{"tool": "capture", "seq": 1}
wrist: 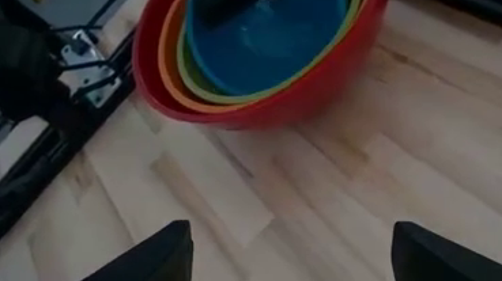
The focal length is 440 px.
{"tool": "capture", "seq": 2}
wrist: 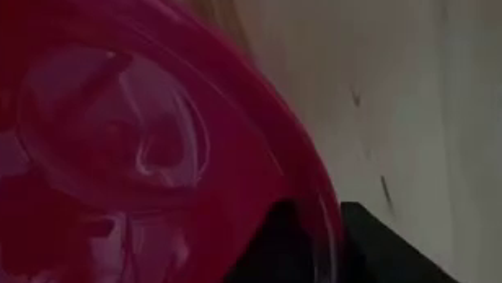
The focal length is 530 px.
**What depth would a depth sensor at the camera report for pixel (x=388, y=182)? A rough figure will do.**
about 15 cm

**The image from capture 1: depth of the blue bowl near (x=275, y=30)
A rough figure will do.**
about 45 cm

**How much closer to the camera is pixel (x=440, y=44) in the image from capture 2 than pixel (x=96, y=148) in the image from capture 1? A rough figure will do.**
48 cm

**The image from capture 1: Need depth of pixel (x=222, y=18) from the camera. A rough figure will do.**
about 36 cm

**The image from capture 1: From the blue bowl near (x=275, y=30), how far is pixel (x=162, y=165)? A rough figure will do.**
about 20 cm

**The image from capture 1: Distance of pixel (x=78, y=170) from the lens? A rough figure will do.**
about 60 cm

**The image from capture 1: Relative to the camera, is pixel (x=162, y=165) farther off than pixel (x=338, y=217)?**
yes

